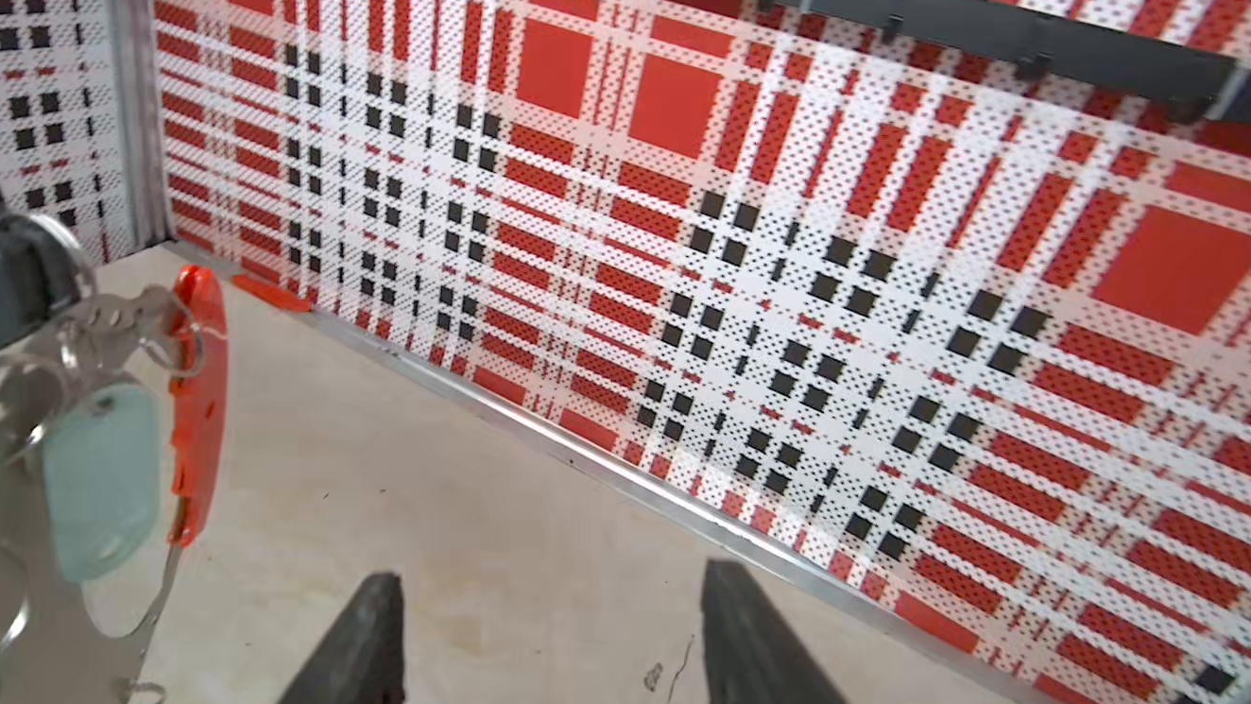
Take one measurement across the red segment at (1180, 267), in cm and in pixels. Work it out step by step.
Real size ~ 6.9 cm
Edges: (1161, 322), (1198, 220)
Apparent size = sqrt((1198 - 1161)**2 + (322 - 220)**2) = 109 px
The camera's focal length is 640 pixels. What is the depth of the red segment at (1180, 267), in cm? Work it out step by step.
Distance from the camera = focal length * real size / apparent size = 640 * 6.9 / 109 = 40.5 cm
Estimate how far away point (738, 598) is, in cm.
8.4
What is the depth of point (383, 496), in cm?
56.3
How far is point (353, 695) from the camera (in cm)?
7.2
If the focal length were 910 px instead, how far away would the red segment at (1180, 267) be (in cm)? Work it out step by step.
Distance from the camera = focal length * real size / apparent size = 910 * 6.9 / 109 = 57.6 cm
